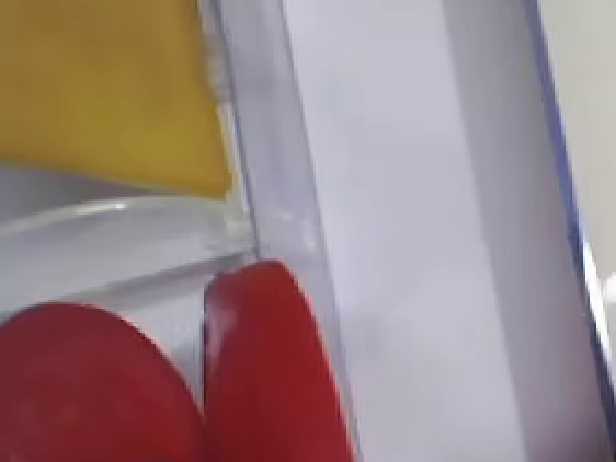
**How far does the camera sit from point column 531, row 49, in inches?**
Approximately 8.1 inches

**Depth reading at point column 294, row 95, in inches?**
Approximately 8.8 inches

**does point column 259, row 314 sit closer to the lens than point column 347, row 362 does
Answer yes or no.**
Yes

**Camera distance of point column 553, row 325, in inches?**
Approximately 7.8 inches

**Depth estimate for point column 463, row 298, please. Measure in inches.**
Approximately 8.0 inches

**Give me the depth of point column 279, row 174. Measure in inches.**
Approximately 8.7 inches

